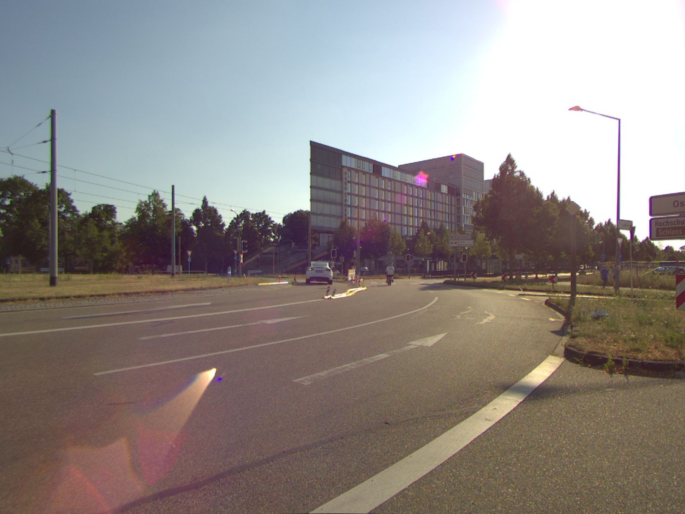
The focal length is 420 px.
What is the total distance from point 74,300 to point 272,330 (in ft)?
27.8

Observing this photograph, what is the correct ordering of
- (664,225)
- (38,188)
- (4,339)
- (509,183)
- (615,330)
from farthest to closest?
(38,188) > (509,183) > (664,225) > (615,330) > (4,339)

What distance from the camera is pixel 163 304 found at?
13180 millimetres

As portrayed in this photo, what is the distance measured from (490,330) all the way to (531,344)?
1.48 meters

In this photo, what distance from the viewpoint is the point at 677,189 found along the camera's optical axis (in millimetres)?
9452

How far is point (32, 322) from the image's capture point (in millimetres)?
9380

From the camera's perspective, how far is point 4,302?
12.4 metres

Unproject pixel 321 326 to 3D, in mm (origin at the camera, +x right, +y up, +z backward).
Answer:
(-466, -1481, -9331)

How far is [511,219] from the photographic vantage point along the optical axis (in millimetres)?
49104

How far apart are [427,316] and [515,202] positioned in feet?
139

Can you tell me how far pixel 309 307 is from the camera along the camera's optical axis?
1305 centimetres

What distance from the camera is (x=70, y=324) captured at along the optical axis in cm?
918

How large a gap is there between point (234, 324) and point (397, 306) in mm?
5964

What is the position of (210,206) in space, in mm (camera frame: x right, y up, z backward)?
(-21173, 7793, -67189)

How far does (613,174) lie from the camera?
24.3 meters

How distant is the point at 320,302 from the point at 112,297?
7.17m

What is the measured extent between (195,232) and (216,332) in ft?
211

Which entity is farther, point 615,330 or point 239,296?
point 239,296

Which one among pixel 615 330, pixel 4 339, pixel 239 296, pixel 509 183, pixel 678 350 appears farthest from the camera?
pixel 509 183

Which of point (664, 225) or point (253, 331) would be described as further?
point (664, 225)

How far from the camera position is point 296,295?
56.5ft

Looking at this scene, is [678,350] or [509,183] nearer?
[678,350]

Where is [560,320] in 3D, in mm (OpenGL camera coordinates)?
(5771, -1625, -11279)
